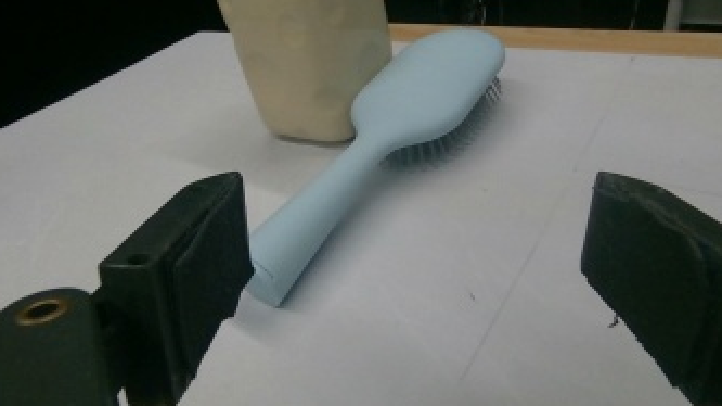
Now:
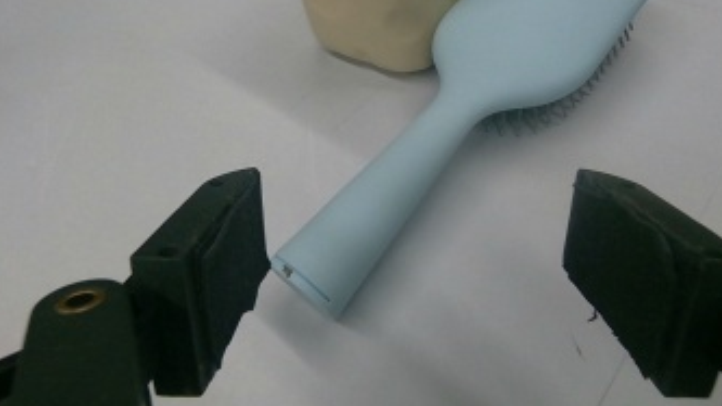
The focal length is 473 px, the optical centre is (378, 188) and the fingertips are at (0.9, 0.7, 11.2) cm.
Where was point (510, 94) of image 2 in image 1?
[409, 132]
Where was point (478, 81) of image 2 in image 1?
[382, 126]
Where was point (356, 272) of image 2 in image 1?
[298, 259]
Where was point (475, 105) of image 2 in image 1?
[382, 141]
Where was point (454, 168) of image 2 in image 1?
[373, 195]
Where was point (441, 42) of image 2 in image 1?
[355, 107]
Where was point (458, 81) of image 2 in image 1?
[369, 129]
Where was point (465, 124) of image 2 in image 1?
[375, 155]
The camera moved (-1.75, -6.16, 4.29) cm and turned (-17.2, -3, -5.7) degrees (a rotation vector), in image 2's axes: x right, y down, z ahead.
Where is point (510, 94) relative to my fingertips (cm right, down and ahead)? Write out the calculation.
Same point in image 1: (409, 132)
Lens distortion: small
Corrected for the turn = (409, 132) rotated by (17.2, 3, 5.7) degrees = (451, -17)
Shift in y = -17 - 94 = -111 px
Pixels from centre = -17 - 188 = -205 px
Depth = (focal length * move down - pixels from centre * move ahead) / shift = (473 * (-6.16) - (-205) * 4.29) / (-111) = (-2913.68 - (-879.45)) / (-111) = -2034.23 / (-111) = 18.3 cm
Right of the camera = (x - centre x) * depth / focal length = (510 - 378) * 18.3 / 473 = 5.1 cm
Down from the camera = (y - centre y) * depth / focal length = (94 - 188) * 18.3 / 473 = -3.6 cm
From the fingertips = (right, down, depth) - fingertips = (5.1, -3.6, 18.3) - (0.9, 0.7, 11.2) = (4.2, -4.3, 7.1) cm
If I closed now, would that point be between the fingertips? no
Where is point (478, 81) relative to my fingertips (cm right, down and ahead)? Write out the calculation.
Same point in image 1: (382, 126)
Lens distortion: small
Corrected for the turn = (382, 126) rotated by (17.2, 3, 5.7) degrees = (423, -27)
Shift in y = -27 - 81 = -108 px
Pixels from centre = -27 - 188 = -215 px
Depth = (focal length * move down - pixels from centre * move ahead) / shift = (473 * (-6.16) - (-215) * 4.29) / (-108) = (-2913.68 - (-922.35)) / (-108) = -1991.33 / (-108) = 18.4 cm
Right of the camera = (x - centre x) * depth / focal length = (478 - 378) * 18.4 / 473 = 3.9 cm
Down from the camera = (y - centre y) * depth / focal length = (81 - 188) * 18.4 / 473 = -4.2 cm
From the fingertips = (right, down, depth) - fingertips = (3.9, -4.2, 18.4) - (0.9, 0.7, 11.2) = (3.0, -4.9, 7.2) cm
If I closed now, would that point be between the fingertips? no
